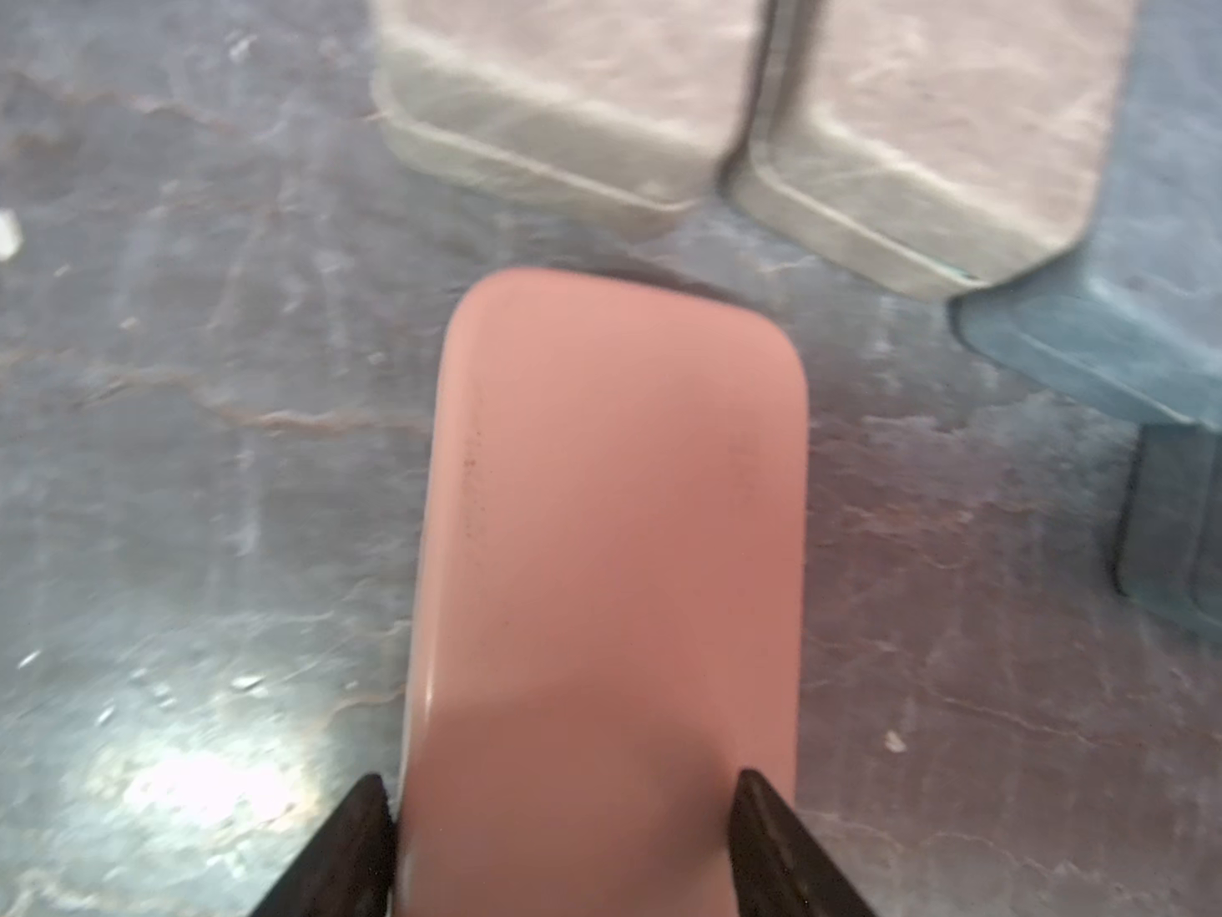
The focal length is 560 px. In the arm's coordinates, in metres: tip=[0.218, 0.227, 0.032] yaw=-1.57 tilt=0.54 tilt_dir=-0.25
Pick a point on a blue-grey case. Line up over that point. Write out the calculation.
Blue-grey case: at (1196, 260)
Spot straight below the gripper: (560, 813)
Gap right in the image ≈ 0.133 m
Gap up in the image ≈ 0.098 m
Image right, in the arm's axes = (cos(yaw), sin(yaw)) = (cos(-1.57), sin(-1.57)) = (0.001, -1.000)
Image up, in the arm's axes = (-sin(yaw), cos(yaw)) = (1.000, 0.001)
Move = gap right · image right + gap up · image up = 0.133 · (0.001, -1.000) + 0.098 · (1.000, 0.001) = (0.098, -0.133) m
Target = tip + move = (0.218, 0.227) + (0.098, -0.133) = (0.316, 0.094) m
Length of the move = √(0.098² + (-0.133)²) = 0.165 m
Lined up before moving (within 0.02 m)? 0.165 ≥ 0.02, so no
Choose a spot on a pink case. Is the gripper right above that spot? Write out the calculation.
Pink case: at (616, 520)
Spot straight below the gripper: (560, 813)
Gap right in the image ≈ 0.008 m
Gap up in the image ≈ 0.046 m
Image right, in the arm's axes = (cos(yaw), sin(yaw)) = (cos(-1.57), sin(-1.57)) = (0.001, -1.000)
Image up, in the arm's axes = (-sin(yaw), cos(yaw)) = (1.000, 0.001)
Move = gap right · image right + gap up · image up = 0.008 · (0.001, -1.000) + 0.046 · (1.000, 0.001) = (0.046, -0.008) m
Target = tip + move = (0.218, 0.227) + (0.046, -0.008) = (0.264, 0.219) m
Length of the move = √(0.046² + (-0.008)²) = 0.047 m
Lined up (within 0.02 m)? 0.047 ≥ 0.02, so no
